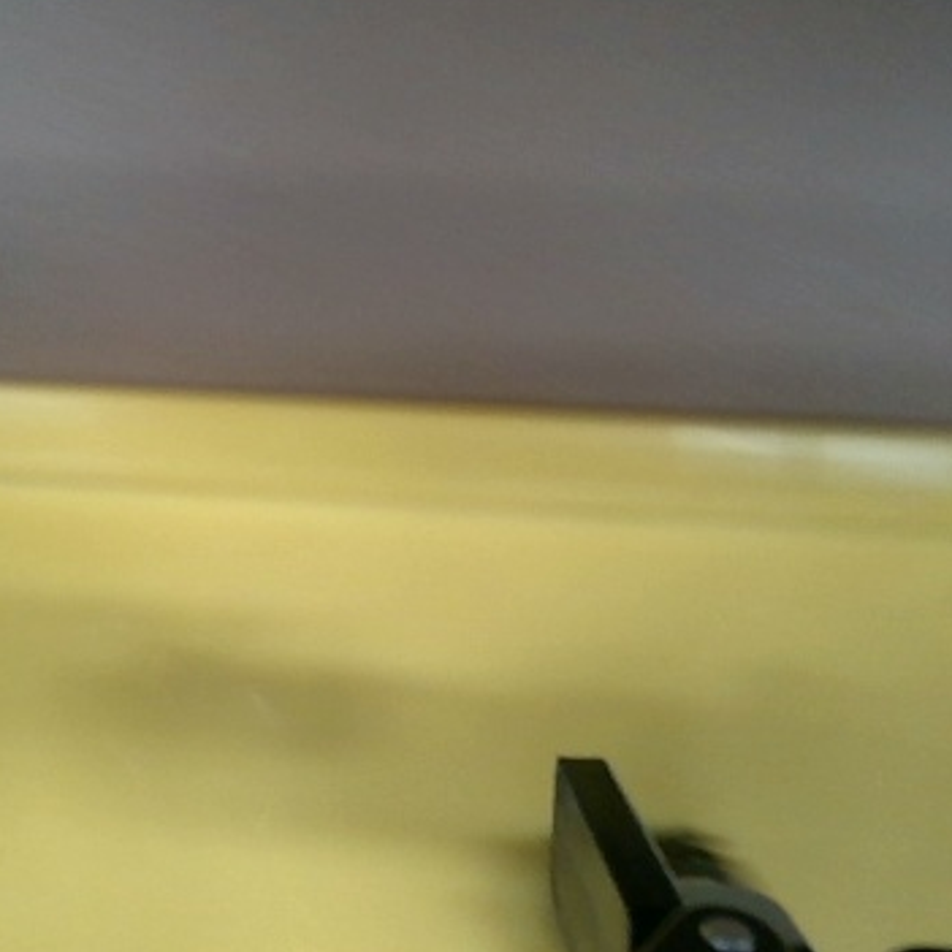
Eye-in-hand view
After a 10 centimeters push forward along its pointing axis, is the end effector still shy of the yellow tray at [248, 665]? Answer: No
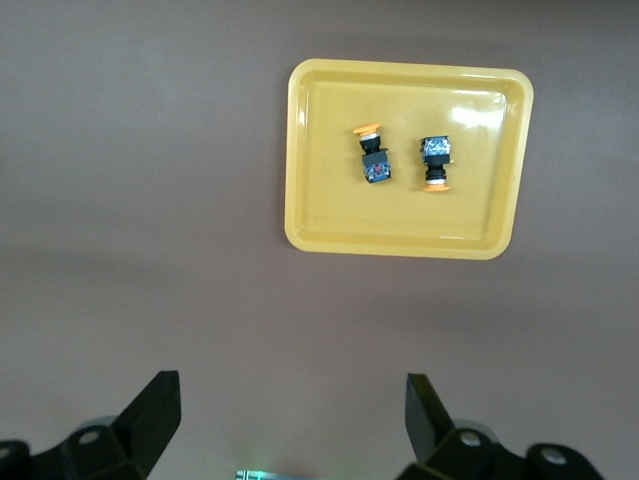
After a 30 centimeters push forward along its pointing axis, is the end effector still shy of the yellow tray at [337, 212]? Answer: Yes
